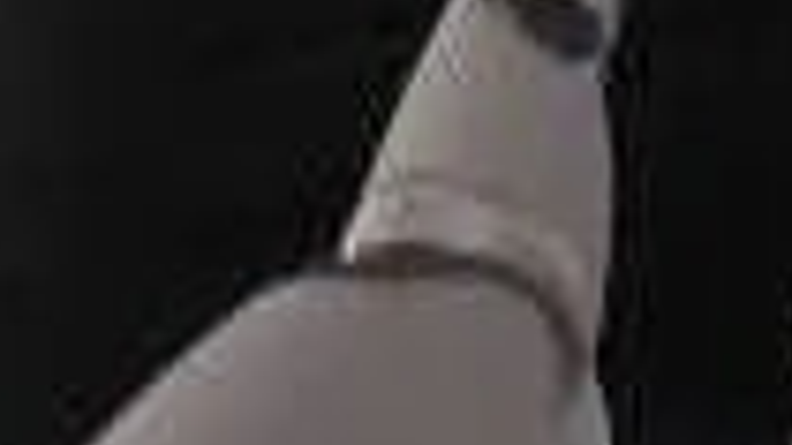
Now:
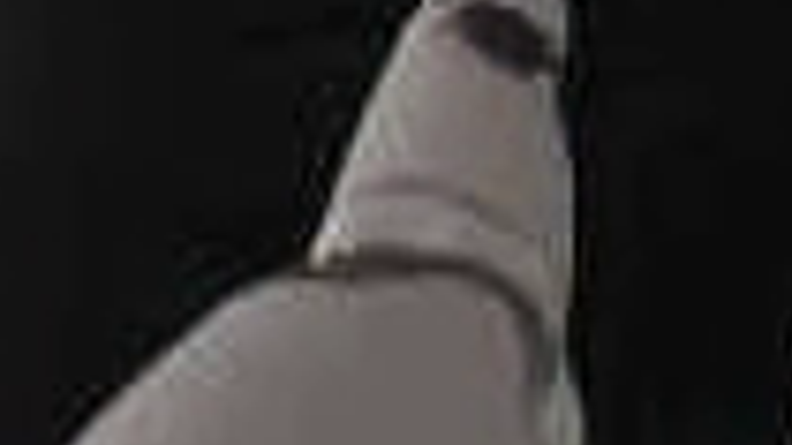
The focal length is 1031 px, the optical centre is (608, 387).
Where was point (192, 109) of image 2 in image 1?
[217, 116]
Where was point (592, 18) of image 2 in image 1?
out of view
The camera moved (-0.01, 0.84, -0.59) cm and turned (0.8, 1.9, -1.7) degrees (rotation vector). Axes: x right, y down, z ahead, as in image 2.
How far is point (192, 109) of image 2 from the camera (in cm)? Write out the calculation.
In image 1: (217, 116)
Lens distortion: too large to triangulate
Estimated depth: about 102.0 cm
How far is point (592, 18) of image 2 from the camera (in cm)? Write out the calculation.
In image 1: out of view, so can't triangulate
Estimated depth: about 90.7 cm
